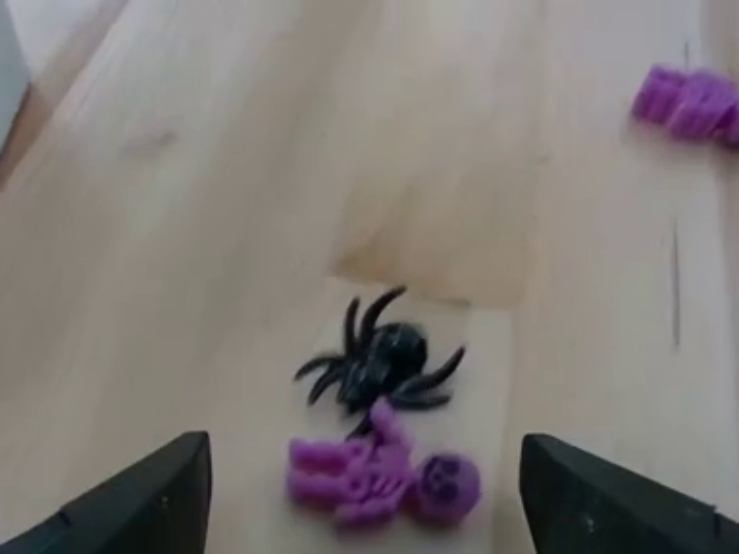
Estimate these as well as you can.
| tool tip to the tiny black toy spider | 2.4 cm. |
